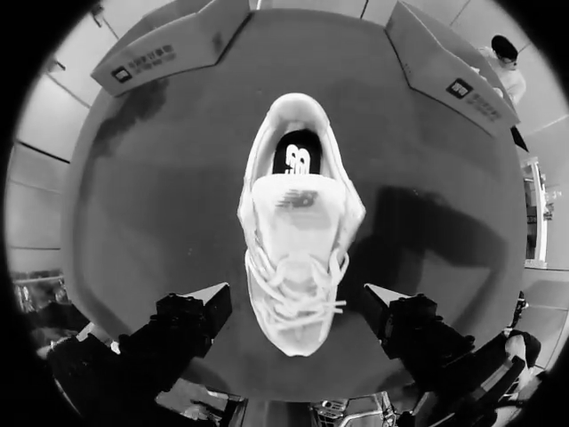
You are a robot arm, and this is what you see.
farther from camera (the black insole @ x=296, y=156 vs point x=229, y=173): Point x=229, y=173
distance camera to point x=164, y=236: 9 inches
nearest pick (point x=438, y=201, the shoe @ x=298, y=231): The shoe @ x=298, y=231
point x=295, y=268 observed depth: 6 inches
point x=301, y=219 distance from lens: 5 inches
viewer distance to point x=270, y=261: 6 inches
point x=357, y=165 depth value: 10 inches
